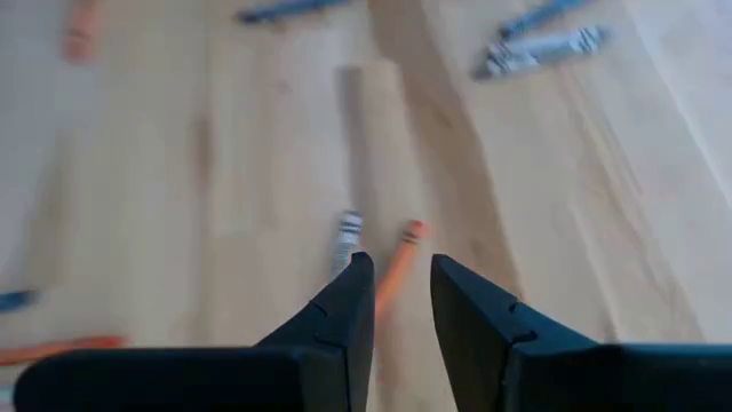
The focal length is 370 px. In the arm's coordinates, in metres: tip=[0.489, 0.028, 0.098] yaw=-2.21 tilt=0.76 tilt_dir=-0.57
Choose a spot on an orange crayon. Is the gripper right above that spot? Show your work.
Orange crayon: at (398, 266)
Spot straight below the gripper: (404, 312)
Offset right in the picture ≈ -0.003 m
Offset up in the picture ≈ 0.026 m
Picture right, in the arm's axes = (cos(yaw), sin(yaw)) = (cos(-2.21), sin(-2.21)) = (-0.597, -0.803)
Picture up, in the arm's axes = (-sin(yaw), cos(yaw)) = (0.803, -0.597)
Move = offset right × picture right + offset up × picture up = -0.003 × (-0.597, -0.803) + 0.026 × (0.803, -0.597) = (0.023, -0.013) m
New position = tip + move = (0.489, 0.028) + (0.023, -0.013) = (0.512, 0.015) m
Distance to move = √(0.023² + (-0.013)²) = 0.026 m
Lined up (within 0.02 m)? 0.026 ≥ 0.02, so no
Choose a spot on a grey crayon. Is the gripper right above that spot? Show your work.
Grey crayon: at (344, 242)
Spot straight below the gripper: (404, 312)
Offset right in the picture ≈ -0.035 m
Offset up in the picture ≈ 0.042 m
Picture right, in the arm's axes = (cos(yaw), sin(yaw)) = (cos(-2.21), sin(-2.21)) = (-0.597, -0.803)
Picture up, in the arm's axes = (-sin(yaw), cos(yaw)) = (0.803, -0.597)
Move = offset right × picture right + offset up × picture up = -0.035 × (-0.597, -0.803) + 0.042 × (0.803, -0.597) = (0.055, 0.003) m
New position = tip + move = (0.489, 0.028) + (0.055, 0.003) = (0.544, 0.031) m
Distance to move = √(0.055² + 0.003²) = 0.055 m
Lined up (within 0.02 m)? 0.055 ≥ 0.02, so no
